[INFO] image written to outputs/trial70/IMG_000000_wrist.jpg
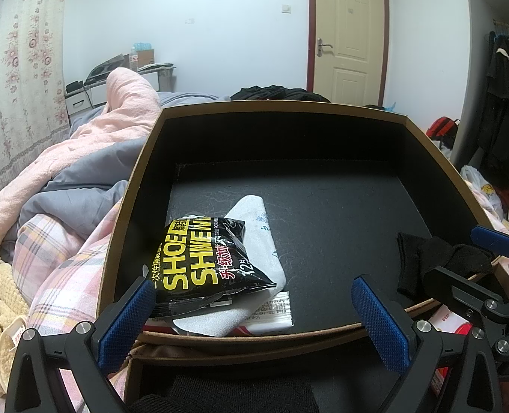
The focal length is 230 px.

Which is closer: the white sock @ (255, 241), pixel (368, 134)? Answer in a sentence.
Comparing the white sock @ (255, 241) and pixel (368, 134), the smaller distance from the camera belongs to the white sock @ (255, 241).

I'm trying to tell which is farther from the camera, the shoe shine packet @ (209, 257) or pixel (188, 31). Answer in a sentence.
Of the shoe shine packet @ (209, 257) and pixel (188, 31), the one farther from the camera is pixel (188, 31).

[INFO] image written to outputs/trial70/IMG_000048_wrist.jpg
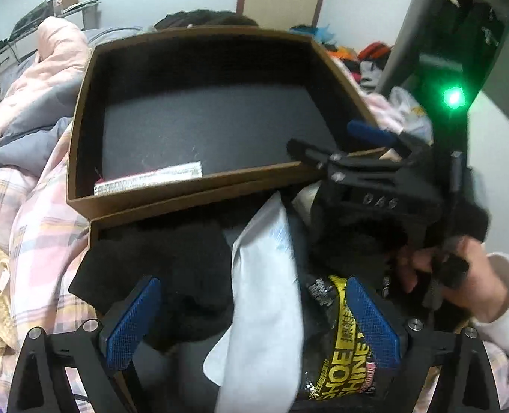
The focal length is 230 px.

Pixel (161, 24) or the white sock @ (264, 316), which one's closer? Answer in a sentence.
Comparing the white sock @ (264, 316) and pixel (161, 24), the smaller distance from the camera belongs to the white sock @ (264, 316).

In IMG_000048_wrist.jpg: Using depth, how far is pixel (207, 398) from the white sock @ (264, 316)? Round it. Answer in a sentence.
The distance from pixel (207, 398) to the white sock @ (264, 316) is 8 cm.

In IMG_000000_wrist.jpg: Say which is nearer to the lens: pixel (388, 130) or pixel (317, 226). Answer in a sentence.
For pixel (388, 130) versus pixel (317, 226), closer to the camera is pixel (317, 226).

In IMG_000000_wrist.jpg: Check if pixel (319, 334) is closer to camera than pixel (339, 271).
Yes

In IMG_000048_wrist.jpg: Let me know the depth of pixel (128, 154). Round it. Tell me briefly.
In camera coordinates, pixel (128, 154) has a depth of 24 cm.

